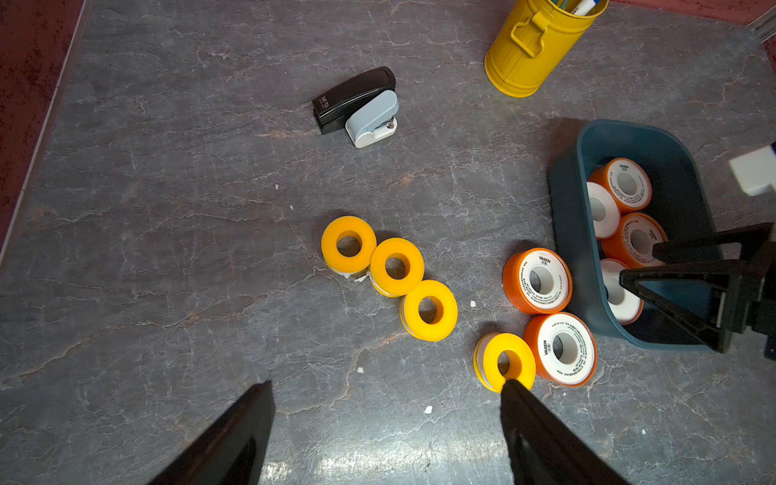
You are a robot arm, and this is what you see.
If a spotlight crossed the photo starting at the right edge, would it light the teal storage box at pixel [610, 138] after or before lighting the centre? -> before
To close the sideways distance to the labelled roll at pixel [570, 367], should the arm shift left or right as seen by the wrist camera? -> right
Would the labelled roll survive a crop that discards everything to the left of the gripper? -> yes
